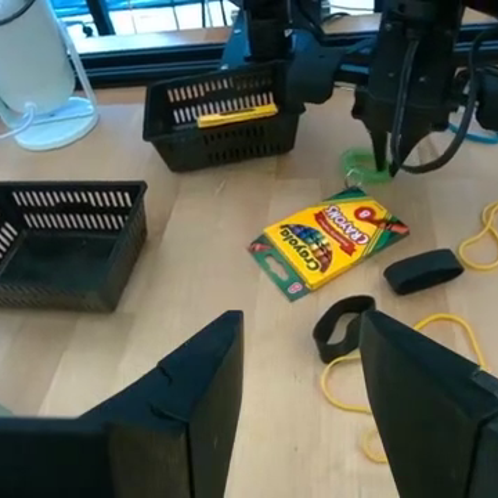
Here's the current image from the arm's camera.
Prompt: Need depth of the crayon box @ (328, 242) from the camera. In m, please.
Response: Roughly 0.363 meters.

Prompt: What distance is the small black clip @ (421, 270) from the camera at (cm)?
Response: 32.5 centimeters.

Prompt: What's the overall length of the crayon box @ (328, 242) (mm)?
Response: That's around 116 millimeters.

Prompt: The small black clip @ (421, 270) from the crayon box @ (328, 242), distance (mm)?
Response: Somewhere around 75 millimeters.

